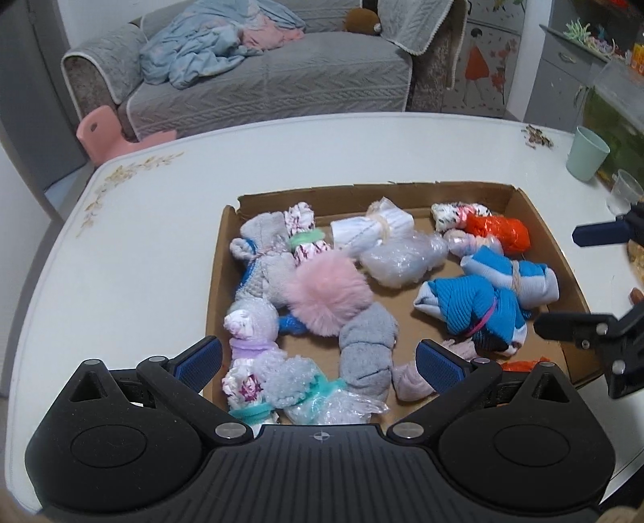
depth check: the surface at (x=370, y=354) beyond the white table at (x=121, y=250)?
No.

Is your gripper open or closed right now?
It is open

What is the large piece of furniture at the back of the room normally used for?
It is normally used for sitting or lounging on.

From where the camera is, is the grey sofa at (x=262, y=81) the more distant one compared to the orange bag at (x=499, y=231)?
Yes.

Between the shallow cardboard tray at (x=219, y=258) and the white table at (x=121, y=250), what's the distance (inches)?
6.5 in.

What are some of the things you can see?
Table, box of bundled fabrics, sofa, cups

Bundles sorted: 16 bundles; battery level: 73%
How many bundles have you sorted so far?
16 bundles

